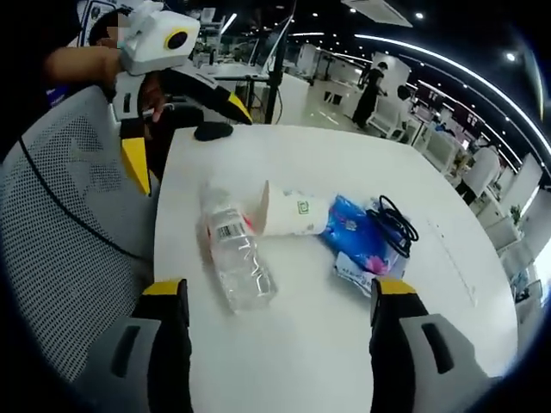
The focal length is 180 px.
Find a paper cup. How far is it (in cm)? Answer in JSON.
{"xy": [286, 212], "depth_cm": 21.9}
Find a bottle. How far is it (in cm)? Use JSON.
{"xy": [228, 232], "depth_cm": 17.7}
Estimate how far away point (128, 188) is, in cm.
19.8
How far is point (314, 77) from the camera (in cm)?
481.9
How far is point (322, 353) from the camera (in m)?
0.14
